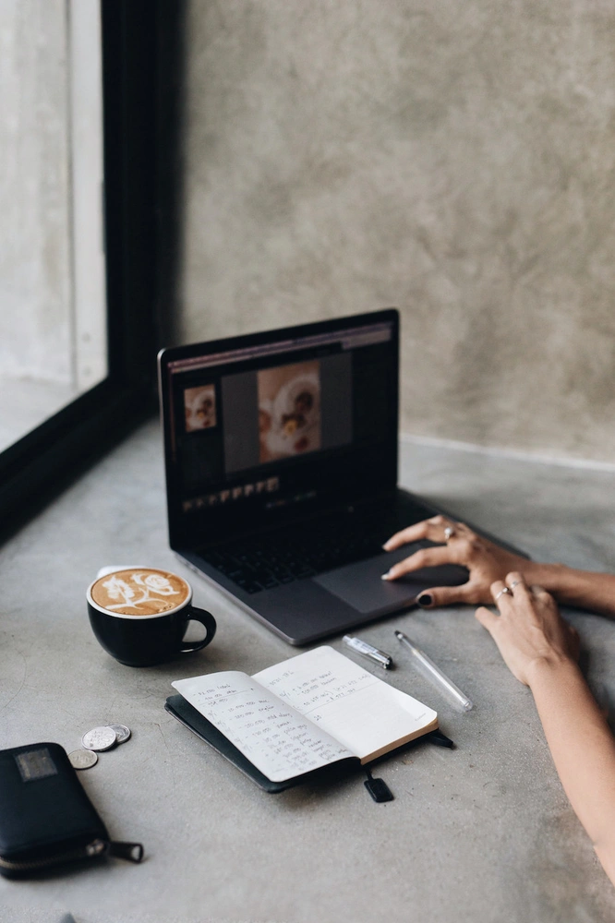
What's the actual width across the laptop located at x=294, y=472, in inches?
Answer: 12.4
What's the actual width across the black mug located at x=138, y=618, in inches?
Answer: 3.4
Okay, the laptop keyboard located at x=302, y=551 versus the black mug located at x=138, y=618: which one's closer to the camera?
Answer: black mug
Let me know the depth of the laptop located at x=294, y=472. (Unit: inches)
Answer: 58.4
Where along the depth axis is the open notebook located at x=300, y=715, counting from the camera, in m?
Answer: 1.137
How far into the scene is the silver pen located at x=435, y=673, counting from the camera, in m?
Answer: 1.222
